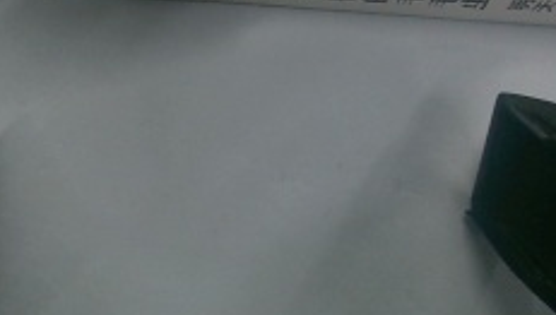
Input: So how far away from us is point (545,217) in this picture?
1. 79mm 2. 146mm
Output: 1.
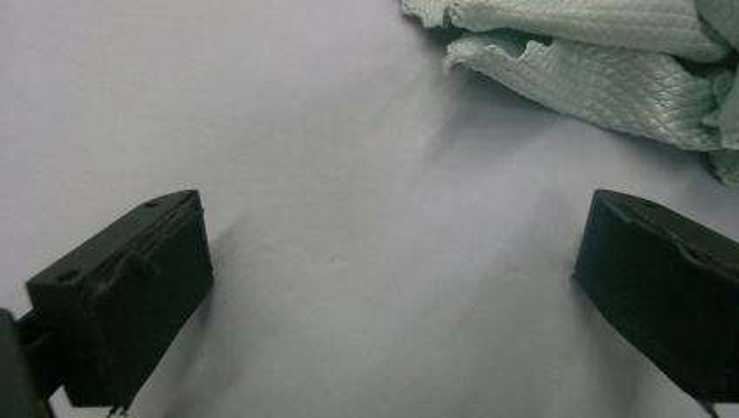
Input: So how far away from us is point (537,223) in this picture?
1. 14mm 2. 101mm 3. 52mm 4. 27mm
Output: 2.
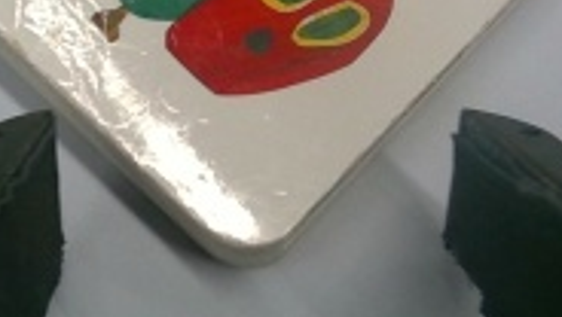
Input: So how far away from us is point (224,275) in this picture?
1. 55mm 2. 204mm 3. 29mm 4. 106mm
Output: 4.
